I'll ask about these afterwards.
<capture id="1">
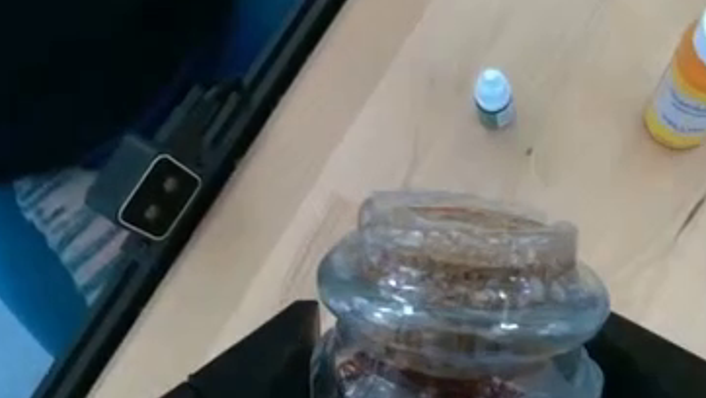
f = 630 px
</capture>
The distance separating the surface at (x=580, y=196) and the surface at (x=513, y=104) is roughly 2.4 inches.
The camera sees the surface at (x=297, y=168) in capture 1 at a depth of 14.7 inches.
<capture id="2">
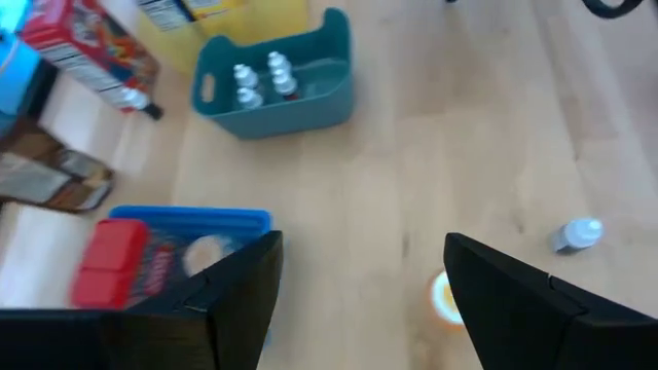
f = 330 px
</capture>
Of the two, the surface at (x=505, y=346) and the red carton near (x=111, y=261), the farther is the red carton near (x=111, y=261).
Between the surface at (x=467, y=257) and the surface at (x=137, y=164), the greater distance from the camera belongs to the surface at (x=137, y=164).
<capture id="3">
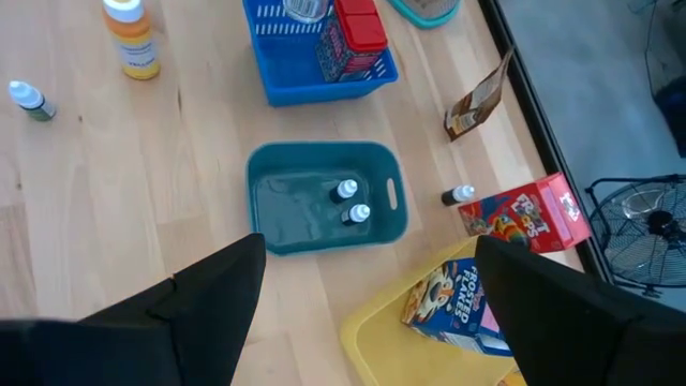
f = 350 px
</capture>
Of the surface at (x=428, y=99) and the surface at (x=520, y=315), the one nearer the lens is the surface at (x=520, y=315).
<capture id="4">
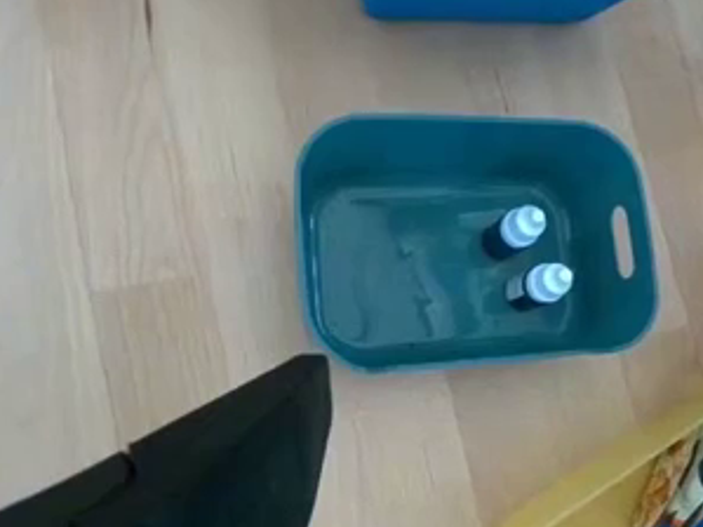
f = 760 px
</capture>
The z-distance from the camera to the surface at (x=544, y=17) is 15.4 inches.
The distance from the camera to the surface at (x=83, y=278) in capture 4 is 13.4 inches.
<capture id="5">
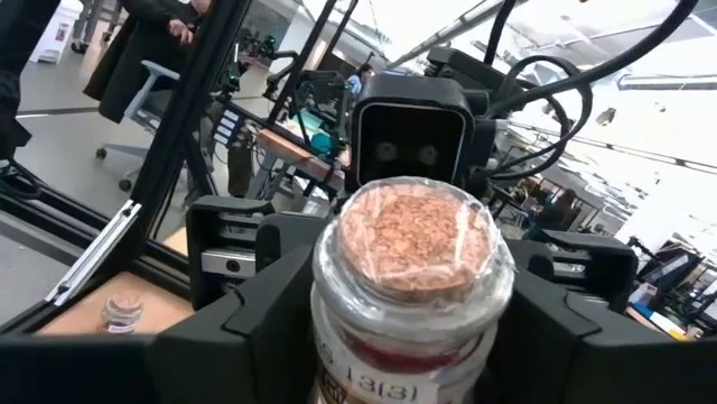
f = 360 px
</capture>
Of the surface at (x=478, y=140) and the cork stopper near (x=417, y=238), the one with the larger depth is the surface at (x=478, y=140).
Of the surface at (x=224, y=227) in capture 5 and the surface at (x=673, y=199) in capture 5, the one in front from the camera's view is the surface at (x=224, y=227) in capture 5.
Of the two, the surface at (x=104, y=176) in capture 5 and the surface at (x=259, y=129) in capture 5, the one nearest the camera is the surface at (x=259, y=129) in capture 5.
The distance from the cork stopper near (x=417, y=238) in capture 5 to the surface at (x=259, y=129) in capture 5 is 73.5 inches.
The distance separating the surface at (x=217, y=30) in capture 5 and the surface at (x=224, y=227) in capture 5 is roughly 14.8 inches.
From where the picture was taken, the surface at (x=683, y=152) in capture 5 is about 149.3 inches away.
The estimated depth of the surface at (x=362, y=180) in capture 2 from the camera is 11.9 inches.
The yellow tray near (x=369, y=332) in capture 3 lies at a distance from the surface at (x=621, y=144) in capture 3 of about 92.3 inches.
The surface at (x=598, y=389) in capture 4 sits 14.6 inches from the camera.
